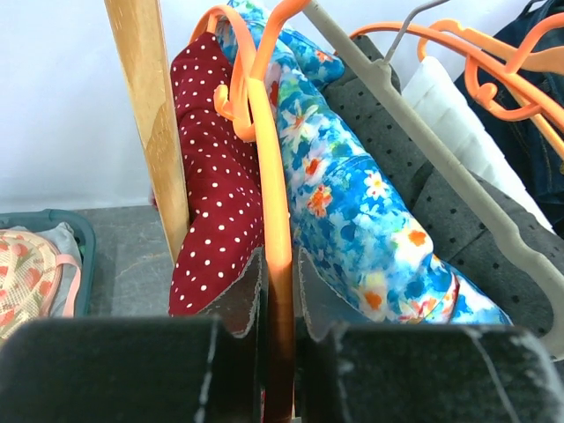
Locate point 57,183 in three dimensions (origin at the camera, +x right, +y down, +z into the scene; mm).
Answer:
(-416, -53, 620)

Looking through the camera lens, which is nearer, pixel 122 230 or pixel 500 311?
pixel 500 311

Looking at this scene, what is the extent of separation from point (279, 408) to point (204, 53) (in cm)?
27.4

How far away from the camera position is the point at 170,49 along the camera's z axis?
46.3cm

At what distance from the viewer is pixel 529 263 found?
177 millimetres

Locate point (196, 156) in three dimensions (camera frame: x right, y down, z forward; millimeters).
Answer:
(-64, -40, 242)

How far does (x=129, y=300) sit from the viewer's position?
58.2 centimetres

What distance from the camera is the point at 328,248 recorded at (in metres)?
0.247

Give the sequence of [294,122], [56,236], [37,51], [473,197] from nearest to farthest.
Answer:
[473,197] < [294,122] < [37,51] < [56,236]

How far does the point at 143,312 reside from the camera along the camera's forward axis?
574mm

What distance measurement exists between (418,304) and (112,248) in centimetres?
58.7

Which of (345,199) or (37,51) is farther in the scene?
(37,51)

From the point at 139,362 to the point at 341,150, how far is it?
8.86 inches

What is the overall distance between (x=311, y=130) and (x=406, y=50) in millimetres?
388

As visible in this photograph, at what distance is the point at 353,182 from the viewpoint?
23.3 centimetres

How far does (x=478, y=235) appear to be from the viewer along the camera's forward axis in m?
0.235

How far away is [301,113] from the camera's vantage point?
10.17 inches
